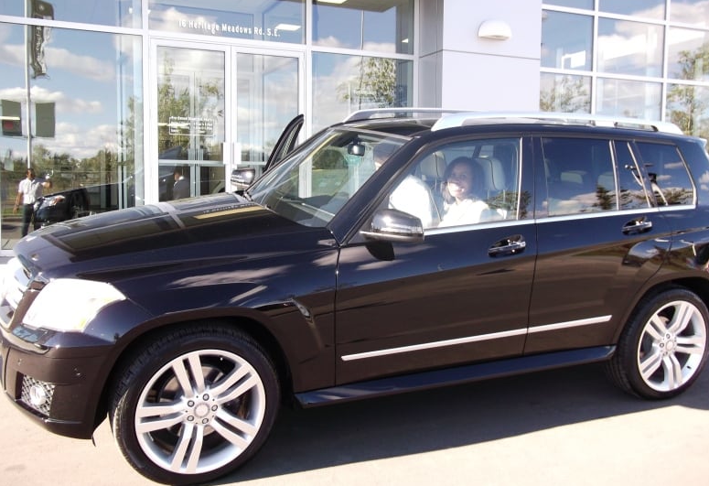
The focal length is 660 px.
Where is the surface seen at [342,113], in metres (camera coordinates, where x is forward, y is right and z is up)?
(10.21, -0.18, 2.02)

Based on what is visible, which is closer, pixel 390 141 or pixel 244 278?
pixel 244 278

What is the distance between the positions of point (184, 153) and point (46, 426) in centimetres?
663

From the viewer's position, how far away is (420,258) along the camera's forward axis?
11.4 feet

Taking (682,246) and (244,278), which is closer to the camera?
(244,278)

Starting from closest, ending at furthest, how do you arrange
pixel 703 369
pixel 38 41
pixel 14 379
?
pixel 14 379
pixel 703 369
pixel 38 41

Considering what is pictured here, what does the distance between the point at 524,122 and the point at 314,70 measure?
6.27 meters

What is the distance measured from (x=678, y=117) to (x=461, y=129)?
10.9 meters

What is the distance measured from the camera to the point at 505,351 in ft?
12.4

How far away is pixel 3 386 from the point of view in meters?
3.21

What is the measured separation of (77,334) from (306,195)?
5.25ft

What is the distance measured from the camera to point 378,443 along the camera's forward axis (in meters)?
3.70

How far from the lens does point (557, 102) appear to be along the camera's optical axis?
11562 mm

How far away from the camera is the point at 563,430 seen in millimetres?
3938

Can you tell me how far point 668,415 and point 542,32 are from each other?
8628mm

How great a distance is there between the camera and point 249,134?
9.56 meters

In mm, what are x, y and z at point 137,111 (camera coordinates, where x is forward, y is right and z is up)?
(9019, -2973, 1806)

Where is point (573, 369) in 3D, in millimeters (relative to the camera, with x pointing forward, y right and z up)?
(5080, 1690, -976)

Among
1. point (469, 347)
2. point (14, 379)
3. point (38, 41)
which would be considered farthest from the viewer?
point (38, 41)

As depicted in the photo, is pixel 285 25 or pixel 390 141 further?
pixel 285 25

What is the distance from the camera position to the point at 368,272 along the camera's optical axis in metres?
3.36

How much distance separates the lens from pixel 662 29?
40.7 feet

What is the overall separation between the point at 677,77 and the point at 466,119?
10.8 meters
